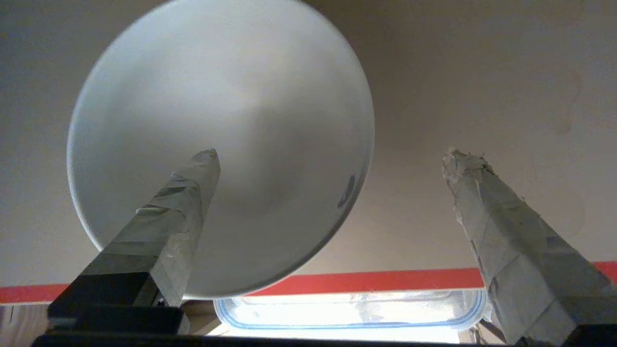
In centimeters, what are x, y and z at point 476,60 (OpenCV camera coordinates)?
(9.4, -6.6, 17.7)

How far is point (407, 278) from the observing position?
15.5 centimetres

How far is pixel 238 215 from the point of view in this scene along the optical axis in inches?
6.02

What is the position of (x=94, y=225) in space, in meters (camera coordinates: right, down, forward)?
(-0.082, 0.018, 0.116)

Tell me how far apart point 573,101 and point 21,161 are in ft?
1.090

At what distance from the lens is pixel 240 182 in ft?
0.541

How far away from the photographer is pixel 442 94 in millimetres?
176

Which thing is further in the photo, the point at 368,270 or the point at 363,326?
the point at 363,326

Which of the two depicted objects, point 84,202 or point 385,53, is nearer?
point 84,202

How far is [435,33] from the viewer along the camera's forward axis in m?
0.184

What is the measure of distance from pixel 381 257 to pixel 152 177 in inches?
4.68

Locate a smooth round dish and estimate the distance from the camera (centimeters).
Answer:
(232,96), 17.0 centimeters

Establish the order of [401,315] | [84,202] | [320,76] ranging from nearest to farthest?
1. [84,202]
2. [320,76]
3. [401,315]

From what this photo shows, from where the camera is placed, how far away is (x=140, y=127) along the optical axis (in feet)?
0.478

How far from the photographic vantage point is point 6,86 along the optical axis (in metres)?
0.212

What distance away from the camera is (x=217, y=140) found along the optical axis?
0.167 meters

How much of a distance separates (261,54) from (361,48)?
65mm

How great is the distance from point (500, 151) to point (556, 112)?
36mm
